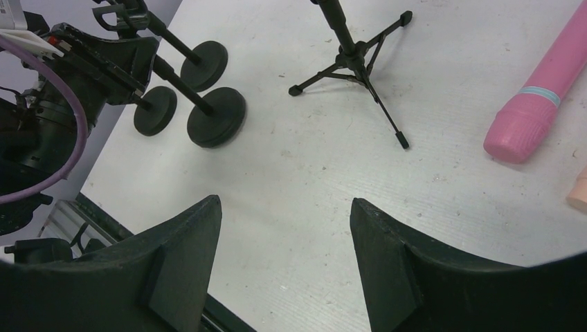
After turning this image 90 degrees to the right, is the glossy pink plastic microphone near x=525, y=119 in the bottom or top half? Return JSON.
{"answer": "bottom"}
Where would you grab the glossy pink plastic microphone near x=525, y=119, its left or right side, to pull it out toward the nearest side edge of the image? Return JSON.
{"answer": "right"}
